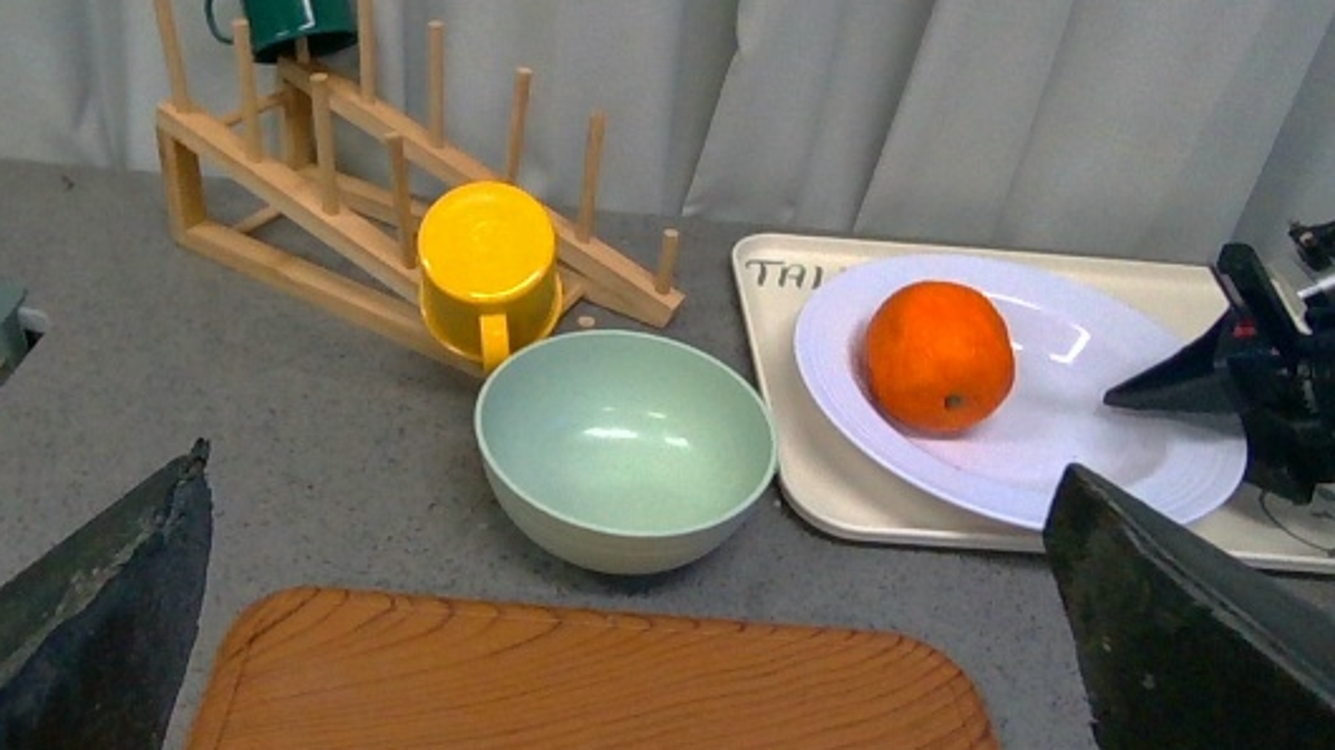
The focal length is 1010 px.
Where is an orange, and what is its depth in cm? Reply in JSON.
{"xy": [940, 361], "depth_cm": 51.3}
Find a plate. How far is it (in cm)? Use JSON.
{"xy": [1079, 341], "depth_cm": 63.0}
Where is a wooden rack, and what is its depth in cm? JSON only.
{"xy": [598, 283], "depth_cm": 63.2}
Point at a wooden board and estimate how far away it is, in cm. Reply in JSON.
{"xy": [391, 743], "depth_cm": 37.3}
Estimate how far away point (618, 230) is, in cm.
72.6
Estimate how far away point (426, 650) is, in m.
0.407
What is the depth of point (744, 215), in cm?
74.7
